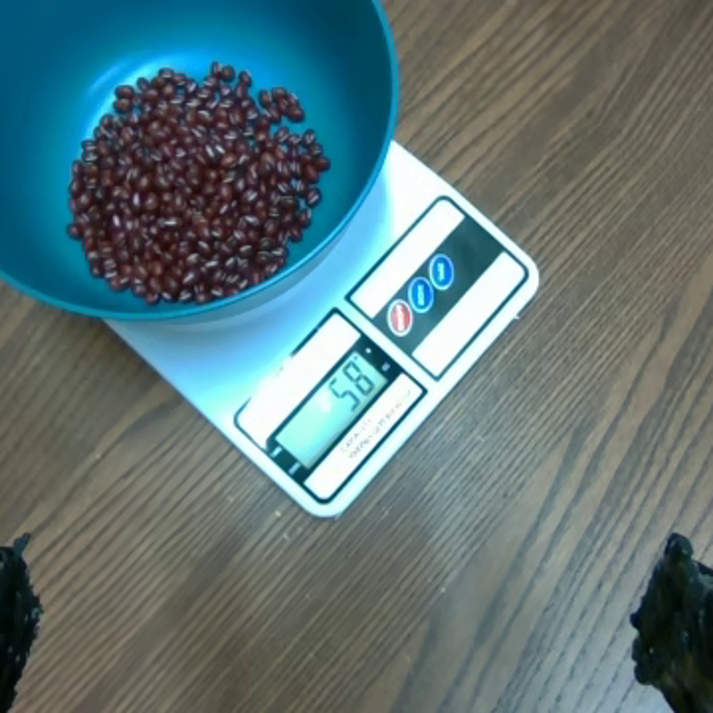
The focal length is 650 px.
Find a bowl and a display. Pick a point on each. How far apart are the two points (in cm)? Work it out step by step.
Bowl: at (32, 58), depth ≈ 26.0 cm
Display: at (353, 385), depth ≈ 28.4 cm
Difference across the image ≈ 18.7 cm
Depth difference = 28.4 − 26.0 = 2.4 cm
Distance = √(difference across the image² + depth difference²) = √(18.7² + 2.4²) = 18.9 cm
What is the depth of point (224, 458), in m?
0.295
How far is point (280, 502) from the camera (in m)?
0.291
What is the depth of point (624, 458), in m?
0.293
